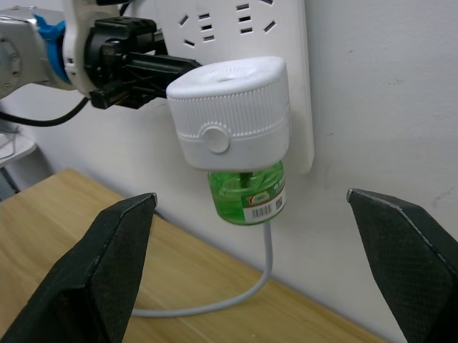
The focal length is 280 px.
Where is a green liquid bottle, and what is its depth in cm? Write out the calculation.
Position in the image: (247, 192)
Edge pixels: (213, 201), (284, 190)
Apparent size = √((284 - 213)² + (201 - 190)²) = 72 px
Real size ≈ 4.2 cm
Depth = focal length · real size / apparent size = 280 · 4.2 / 72 = 16.3 cm
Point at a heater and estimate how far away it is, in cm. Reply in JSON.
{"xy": [229, 113], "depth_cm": 11.8}
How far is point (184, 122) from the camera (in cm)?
12.8
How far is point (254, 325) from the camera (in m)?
0.304
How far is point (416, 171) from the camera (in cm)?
17.7
